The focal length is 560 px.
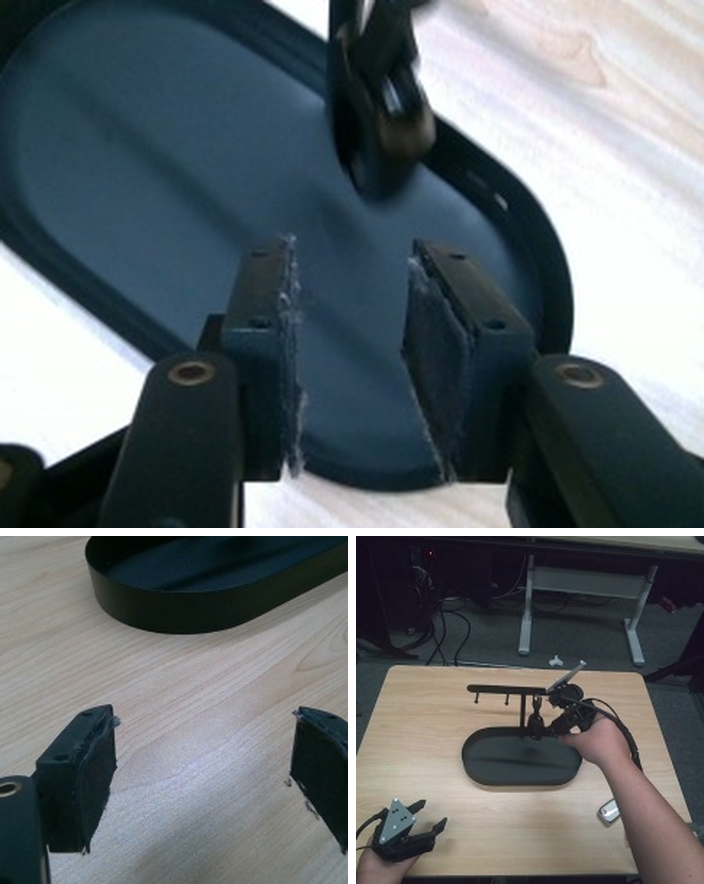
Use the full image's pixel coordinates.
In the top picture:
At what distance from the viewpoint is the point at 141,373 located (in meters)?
0.249

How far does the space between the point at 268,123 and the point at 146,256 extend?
0.086 metres

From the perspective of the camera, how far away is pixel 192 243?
0.255 meters

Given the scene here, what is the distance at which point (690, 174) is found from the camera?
276 millimetres

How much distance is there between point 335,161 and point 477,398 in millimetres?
198

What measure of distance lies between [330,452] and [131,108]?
0.615 feet

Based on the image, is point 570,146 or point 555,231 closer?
point 555,231

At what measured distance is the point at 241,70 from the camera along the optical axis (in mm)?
265

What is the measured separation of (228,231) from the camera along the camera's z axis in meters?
0.257

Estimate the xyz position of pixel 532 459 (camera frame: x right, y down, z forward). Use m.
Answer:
(0.024, 0.026, 0.075)

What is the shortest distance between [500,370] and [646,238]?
228 mm

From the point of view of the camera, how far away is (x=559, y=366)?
7.5 cm

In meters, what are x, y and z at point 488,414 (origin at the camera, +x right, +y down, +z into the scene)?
(0.019, 0.021, 0.079)

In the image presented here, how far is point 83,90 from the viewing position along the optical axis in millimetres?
260

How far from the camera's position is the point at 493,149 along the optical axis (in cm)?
27.1

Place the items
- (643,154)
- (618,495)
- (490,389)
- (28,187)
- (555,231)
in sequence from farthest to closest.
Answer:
(643,154) → (28,187) → (555,231) → (490,389) → (618,495)

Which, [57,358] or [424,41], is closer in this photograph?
[57,358]

